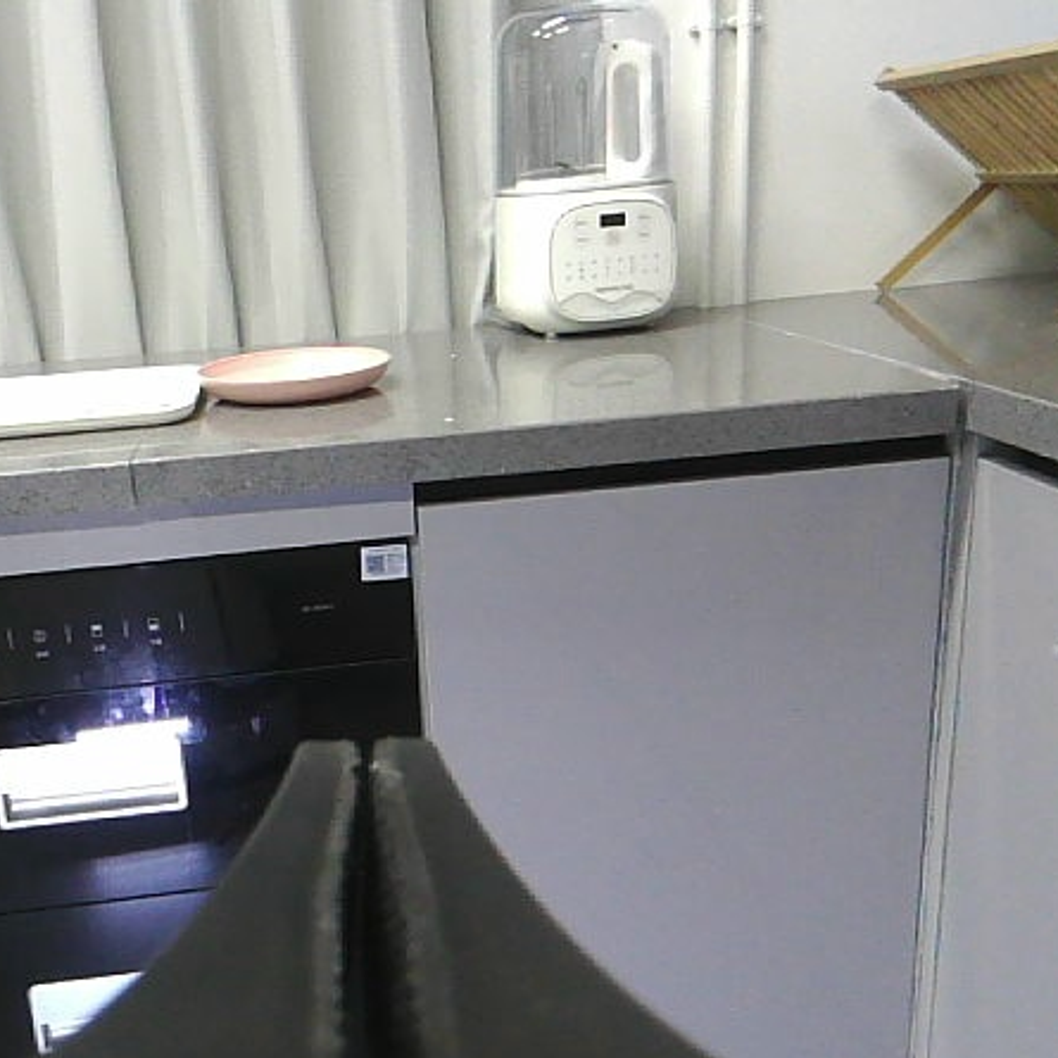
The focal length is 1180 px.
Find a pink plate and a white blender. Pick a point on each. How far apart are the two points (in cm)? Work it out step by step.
Pink plate: at (260, 374), depth ≈ 121.2 cm
White blender: at (588, 255), depth ≈ 134.1 cm
Difference across the image ≈ 39.2 cm
Depth difference = 134.1 - 121.2 = 12.9 cm
Straight-line distance = sqrt(difference across the image^2 + depth difference^2) = sqrt(39.2^2 + 12.9^2) = 41.3 cm
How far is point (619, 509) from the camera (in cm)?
99.0
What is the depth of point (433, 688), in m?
1.031
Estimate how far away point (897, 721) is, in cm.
107.4
